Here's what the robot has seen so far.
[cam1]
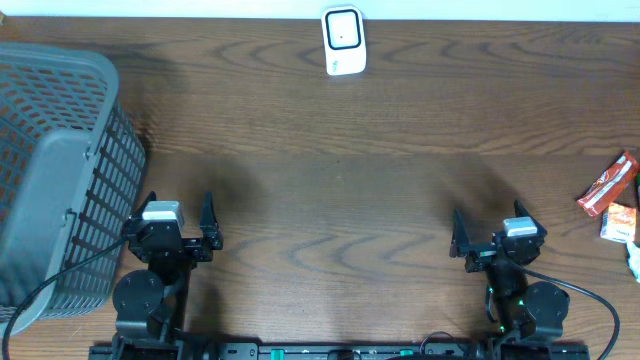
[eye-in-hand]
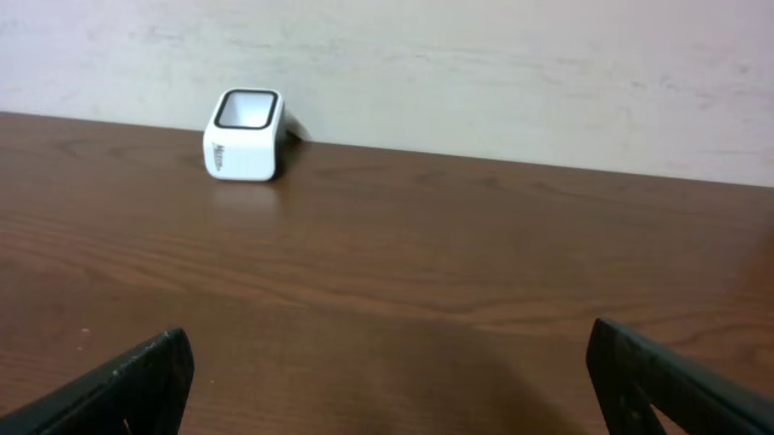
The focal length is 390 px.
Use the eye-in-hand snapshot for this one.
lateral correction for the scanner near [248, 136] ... Left
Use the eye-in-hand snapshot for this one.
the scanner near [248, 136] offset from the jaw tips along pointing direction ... 40.0 cm
